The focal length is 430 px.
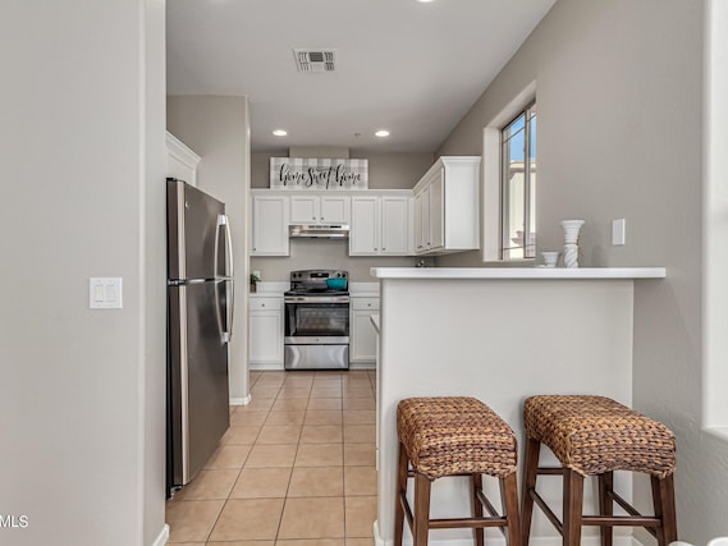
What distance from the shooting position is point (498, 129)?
12.6 feet

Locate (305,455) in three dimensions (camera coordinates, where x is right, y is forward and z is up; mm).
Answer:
(-387, 2821, -1195)

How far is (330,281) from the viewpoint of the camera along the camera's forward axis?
213 inches

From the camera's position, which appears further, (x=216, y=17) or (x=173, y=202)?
(x=216, y=17)

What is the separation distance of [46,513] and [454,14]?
3.29 metres

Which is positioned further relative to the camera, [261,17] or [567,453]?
[261,17]

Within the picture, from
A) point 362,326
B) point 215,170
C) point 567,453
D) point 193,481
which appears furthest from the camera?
point 362,326

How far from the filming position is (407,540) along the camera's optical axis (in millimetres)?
1857

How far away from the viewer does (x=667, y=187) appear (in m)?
1.73

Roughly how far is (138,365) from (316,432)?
183 centimetres

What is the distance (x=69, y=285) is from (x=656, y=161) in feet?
7.79

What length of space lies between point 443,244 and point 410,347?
2.38 meters

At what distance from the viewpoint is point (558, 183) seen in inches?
103

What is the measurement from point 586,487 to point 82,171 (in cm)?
246

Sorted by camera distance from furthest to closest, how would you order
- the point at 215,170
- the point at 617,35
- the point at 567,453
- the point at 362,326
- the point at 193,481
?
the point at 362,326, the point at 215,170, the point at 193,481, the point at 617,35, the point at 567,453

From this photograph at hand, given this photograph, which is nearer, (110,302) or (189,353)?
(110,302)

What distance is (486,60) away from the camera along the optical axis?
3301 mm

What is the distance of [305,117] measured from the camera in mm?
4410

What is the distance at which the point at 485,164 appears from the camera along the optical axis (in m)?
3.89

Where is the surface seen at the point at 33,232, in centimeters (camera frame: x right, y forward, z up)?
(-127, 163, 16)

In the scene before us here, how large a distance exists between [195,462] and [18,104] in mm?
1817

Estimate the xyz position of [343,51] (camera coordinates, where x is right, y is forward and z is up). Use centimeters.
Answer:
(-15, 313, 160)

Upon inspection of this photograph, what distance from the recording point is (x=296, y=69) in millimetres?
3392
